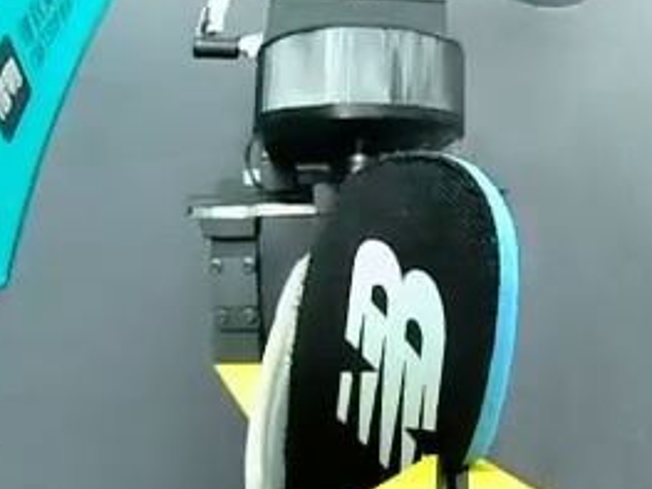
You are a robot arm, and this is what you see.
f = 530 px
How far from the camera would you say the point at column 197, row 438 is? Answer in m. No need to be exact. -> 0.25 meters.
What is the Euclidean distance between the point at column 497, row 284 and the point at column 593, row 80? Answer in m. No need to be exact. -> 0.37 meters.
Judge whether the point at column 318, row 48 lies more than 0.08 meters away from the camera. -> Yes.
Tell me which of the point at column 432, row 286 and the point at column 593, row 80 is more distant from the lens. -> The point at column 593, row 80.
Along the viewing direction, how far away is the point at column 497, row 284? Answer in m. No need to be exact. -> 0.10 meters.
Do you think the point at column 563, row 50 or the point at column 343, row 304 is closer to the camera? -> The point at column 343, row 304.
